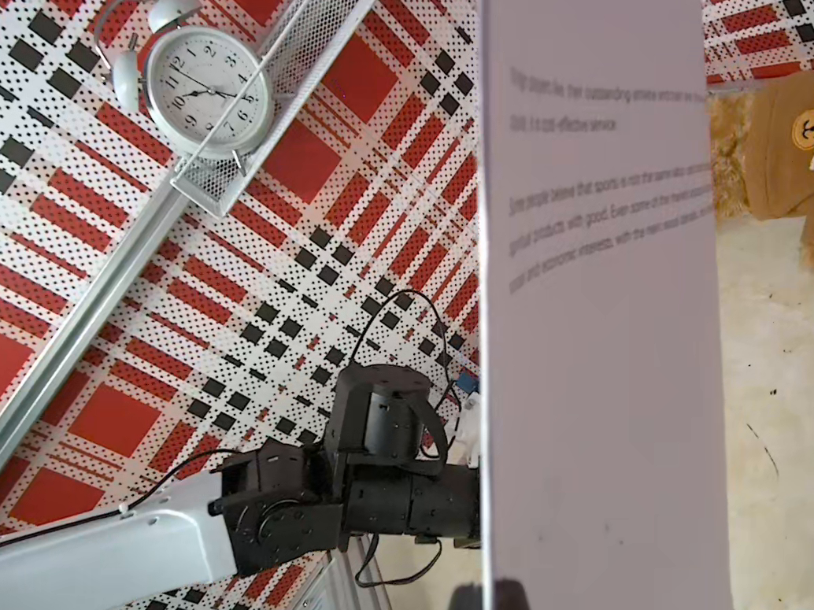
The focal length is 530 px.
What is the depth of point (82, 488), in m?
0.638
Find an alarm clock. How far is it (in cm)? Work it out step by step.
Location: (202, 77)
Edge pixels: (148, 114), (221, 30)
Size in pixels = √((221 - 148)² + (114 - 30)²) = 111 px
Actual size ≈ 9.9 cm
Distance = focal length × actual size / size in pixels = 530 × 9.9 / 111 = 47.3 cm
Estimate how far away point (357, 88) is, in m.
0.638
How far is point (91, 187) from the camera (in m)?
0.556
